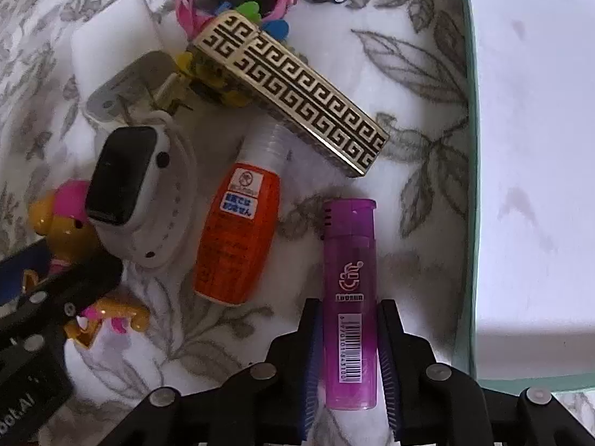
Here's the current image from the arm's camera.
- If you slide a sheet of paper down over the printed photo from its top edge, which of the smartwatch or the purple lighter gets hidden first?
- the smartwatch
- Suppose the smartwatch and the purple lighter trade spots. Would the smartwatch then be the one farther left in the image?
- no
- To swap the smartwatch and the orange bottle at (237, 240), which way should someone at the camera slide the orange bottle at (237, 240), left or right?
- left
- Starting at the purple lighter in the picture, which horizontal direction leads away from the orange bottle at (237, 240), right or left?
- right
